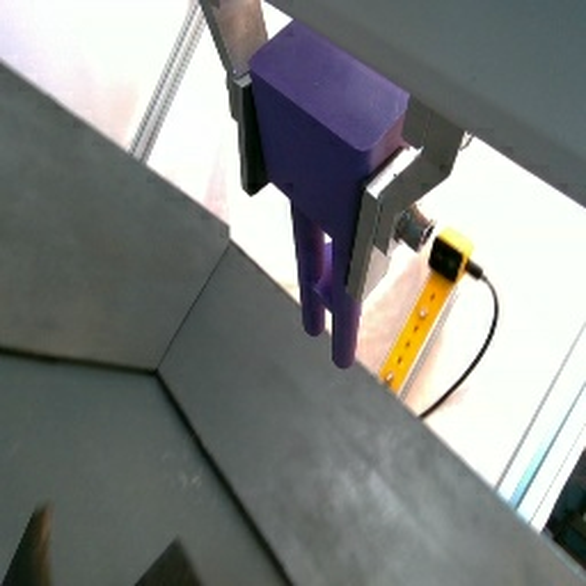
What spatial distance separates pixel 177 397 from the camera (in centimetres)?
42.4

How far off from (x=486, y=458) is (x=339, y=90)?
18.15 inches

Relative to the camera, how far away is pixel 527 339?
460 millimetres

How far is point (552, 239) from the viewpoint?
46.8cm

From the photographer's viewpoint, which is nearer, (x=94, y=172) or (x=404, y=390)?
(x=94, y=172)

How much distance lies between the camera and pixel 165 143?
0.915 metres

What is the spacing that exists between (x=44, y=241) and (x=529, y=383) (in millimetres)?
570

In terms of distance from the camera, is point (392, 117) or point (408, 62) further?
point (392, 117)

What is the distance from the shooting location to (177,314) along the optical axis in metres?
0.490

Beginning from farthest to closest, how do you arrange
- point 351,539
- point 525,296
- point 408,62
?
point 525,296
point 351,539
point 408,62

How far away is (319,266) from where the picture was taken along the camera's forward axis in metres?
0.186

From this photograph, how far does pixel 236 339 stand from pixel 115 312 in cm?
15.1

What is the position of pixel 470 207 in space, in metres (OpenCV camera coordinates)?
(0.268, -0.096, 0.518)

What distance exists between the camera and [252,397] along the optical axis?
0.428 metres

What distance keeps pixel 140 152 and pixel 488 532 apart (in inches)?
36.23

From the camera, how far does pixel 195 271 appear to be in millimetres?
530

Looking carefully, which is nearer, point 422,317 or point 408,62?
point 408,62

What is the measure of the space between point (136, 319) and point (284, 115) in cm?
36.2

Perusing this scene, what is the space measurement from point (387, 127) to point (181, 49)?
0.934 metres

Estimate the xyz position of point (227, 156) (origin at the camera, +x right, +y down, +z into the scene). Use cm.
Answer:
(-13.7, -24.4, 84.0)

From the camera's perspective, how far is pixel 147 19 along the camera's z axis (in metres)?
0.872

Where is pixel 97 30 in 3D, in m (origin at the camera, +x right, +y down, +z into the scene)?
(-0.433, -0.455, 0.813)

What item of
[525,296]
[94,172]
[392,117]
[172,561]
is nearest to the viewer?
[392,117]
